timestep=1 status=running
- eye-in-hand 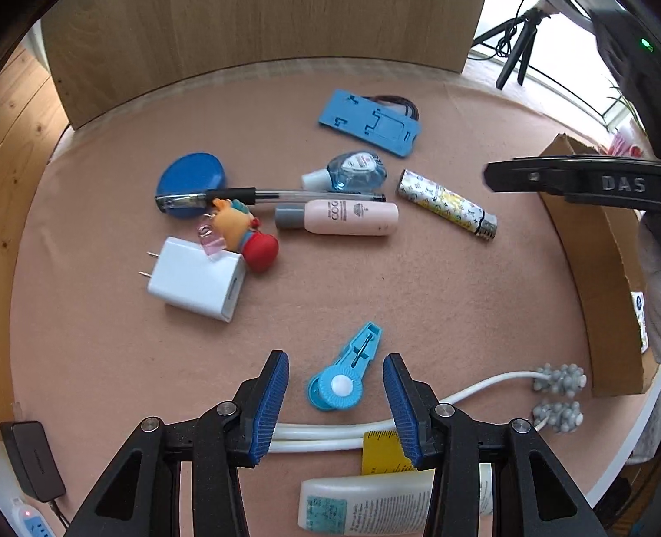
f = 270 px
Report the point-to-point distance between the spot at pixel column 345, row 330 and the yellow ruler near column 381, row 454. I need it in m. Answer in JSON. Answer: {"result_m": 0.072}
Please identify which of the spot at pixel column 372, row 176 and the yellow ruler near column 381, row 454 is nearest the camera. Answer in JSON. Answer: {"result": "yellow ruler near column 381, row 454"}
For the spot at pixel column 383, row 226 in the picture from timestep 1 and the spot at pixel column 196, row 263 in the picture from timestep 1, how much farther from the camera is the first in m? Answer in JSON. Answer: {"result_m": 0.027}
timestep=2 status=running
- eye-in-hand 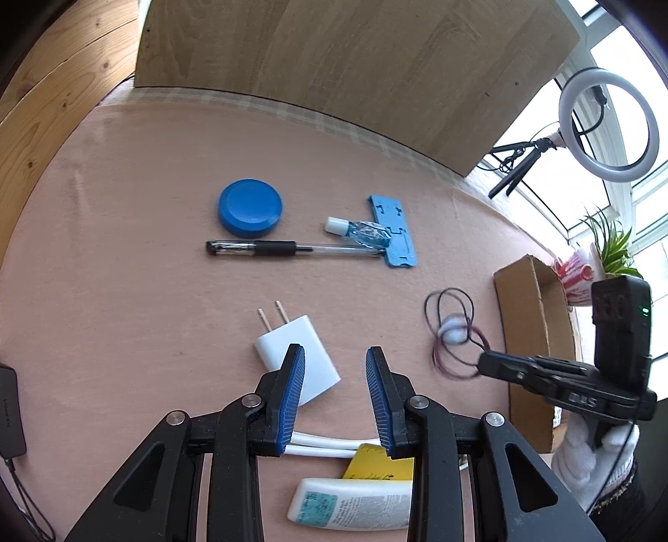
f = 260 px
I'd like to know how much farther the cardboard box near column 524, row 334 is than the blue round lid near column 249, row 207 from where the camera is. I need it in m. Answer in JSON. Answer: {"result_m": 0.067}
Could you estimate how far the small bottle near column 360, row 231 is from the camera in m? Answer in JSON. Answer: {"result_m": 0.215}
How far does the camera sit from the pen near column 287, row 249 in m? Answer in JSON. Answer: {"result_m": 0.188}
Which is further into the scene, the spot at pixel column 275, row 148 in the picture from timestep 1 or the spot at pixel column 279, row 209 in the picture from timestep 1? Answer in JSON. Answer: {"result": "spot at pixel column 275, row 148 in the picture from timestep 1"}
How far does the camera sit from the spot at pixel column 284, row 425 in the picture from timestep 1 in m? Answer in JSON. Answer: {"result_m": 0.123}
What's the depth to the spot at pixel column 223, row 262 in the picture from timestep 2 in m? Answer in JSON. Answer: {"result_m": 0.172}
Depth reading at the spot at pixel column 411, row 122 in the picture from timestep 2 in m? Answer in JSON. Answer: {"result_m": 0.313}
